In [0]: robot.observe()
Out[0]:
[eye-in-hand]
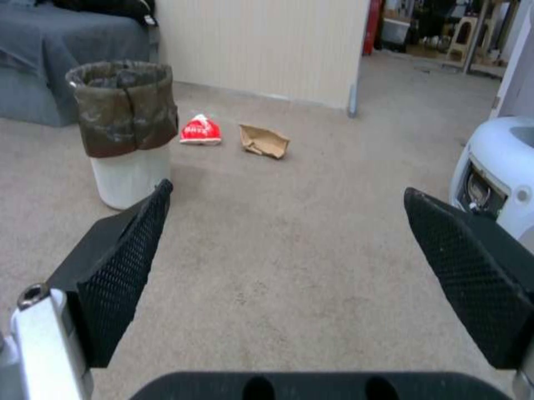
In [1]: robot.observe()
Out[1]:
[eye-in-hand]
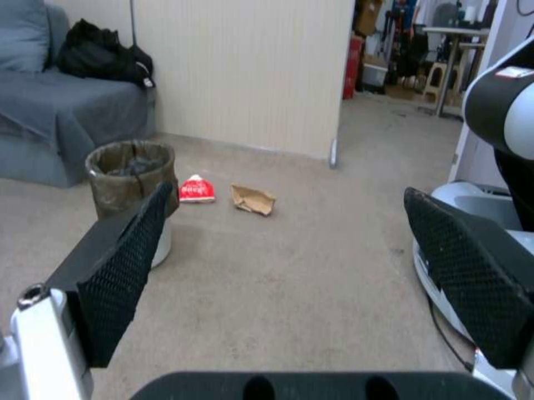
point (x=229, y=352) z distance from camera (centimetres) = 65.8
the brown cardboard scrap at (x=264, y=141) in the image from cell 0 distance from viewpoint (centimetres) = 103.4
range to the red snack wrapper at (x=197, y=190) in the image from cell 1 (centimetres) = 119.3
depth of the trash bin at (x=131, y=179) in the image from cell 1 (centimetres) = 71.5
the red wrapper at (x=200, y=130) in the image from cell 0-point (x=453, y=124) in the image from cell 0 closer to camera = red wrapper at (x=200, y=130) in the image from cell 0
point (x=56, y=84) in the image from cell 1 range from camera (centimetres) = 131.8
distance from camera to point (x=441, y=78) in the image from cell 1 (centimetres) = 410.9
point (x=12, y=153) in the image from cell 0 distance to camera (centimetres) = 90.9
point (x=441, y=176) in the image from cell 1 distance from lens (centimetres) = 172.1
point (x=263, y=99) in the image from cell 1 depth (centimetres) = 170.7
